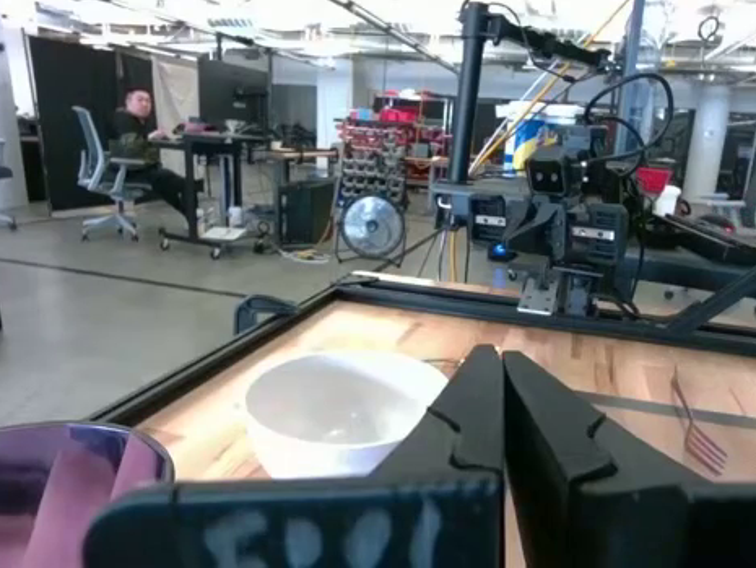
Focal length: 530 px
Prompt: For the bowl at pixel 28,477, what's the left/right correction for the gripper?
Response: 0.146 metres to the left

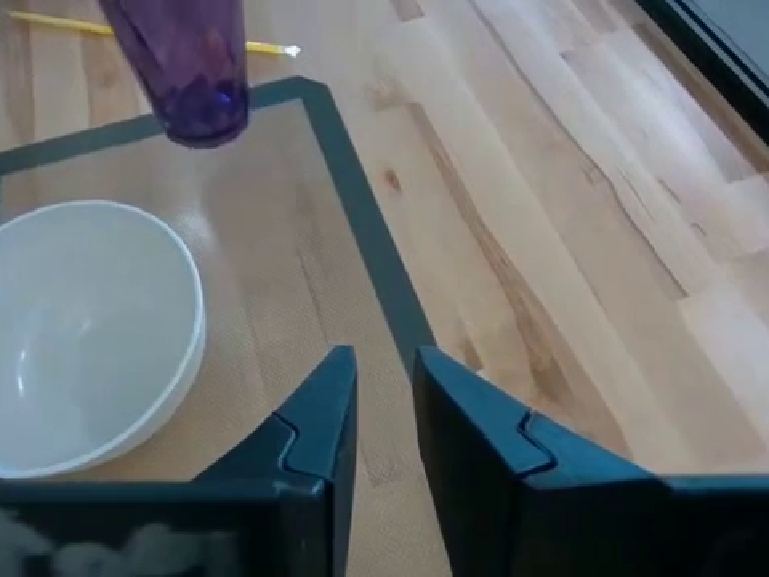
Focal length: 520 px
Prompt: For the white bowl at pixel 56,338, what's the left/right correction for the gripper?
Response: 0.189 metres to the left

